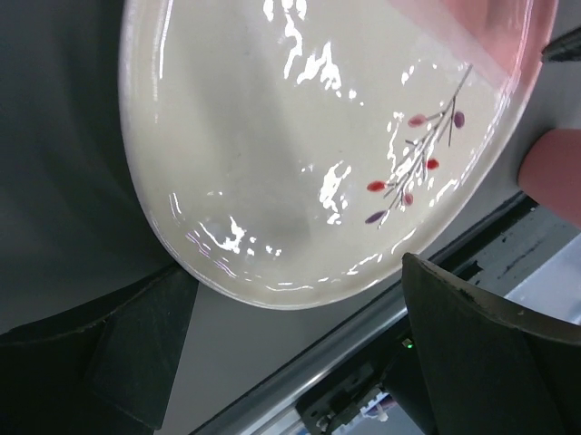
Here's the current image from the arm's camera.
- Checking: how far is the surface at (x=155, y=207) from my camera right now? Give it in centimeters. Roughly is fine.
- About 12 centimeters
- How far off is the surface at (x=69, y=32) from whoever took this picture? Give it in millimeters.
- About 91 millimeters
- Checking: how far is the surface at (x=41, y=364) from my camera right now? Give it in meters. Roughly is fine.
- About 0.06 meters
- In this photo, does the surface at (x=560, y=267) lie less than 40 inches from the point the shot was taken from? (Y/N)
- Y
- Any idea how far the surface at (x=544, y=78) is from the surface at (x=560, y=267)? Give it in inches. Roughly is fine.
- About 14 inches
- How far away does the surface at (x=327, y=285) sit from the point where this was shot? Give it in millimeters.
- About 190 millimeters
